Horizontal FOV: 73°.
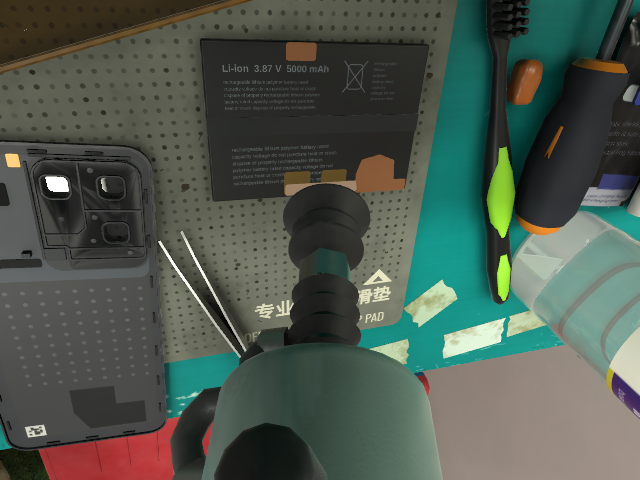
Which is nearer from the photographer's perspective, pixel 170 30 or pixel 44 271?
pixel 170 30

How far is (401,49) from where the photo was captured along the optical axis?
16.5 centimetres

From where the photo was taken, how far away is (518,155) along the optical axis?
0.214 meters

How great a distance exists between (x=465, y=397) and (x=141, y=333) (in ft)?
2.962

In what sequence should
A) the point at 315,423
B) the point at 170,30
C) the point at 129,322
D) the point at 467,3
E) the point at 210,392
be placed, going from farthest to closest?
1. the point at 129,322
2. the point at 467,3
3. the point at 170,30
4. the point at 210,392
5. the point at 315,423

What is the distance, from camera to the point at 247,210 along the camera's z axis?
0.188m

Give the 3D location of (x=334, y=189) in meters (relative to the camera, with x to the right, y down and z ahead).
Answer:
(0.004, -0.013, 0.116)

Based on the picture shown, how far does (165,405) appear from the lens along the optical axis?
0.232 metres

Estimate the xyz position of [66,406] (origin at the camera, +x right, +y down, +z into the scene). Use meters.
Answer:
(-0.125, 0.082, 0.215)

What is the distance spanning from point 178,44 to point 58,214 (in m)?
0.078

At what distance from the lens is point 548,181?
0.199m

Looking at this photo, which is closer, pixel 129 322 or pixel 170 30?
pixel 170 30

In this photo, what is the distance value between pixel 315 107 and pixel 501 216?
0.110 meters

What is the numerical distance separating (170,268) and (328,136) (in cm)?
9.0

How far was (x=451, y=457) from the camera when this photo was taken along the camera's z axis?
1038 millimetres

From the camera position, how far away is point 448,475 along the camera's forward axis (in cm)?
106.0

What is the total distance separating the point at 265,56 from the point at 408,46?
2.16 inches

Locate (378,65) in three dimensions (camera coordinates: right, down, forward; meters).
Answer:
(0.022, -0.067, 0.166)

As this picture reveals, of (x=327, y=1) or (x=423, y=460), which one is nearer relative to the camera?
(x=423, y=460)

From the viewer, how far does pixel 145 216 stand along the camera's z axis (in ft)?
0.575

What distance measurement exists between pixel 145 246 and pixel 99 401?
0.315 feet

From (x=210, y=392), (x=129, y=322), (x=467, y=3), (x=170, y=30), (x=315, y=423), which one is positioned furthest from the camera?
(x=129, y=322)

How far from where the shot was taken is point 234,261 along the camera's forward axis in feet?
0.654
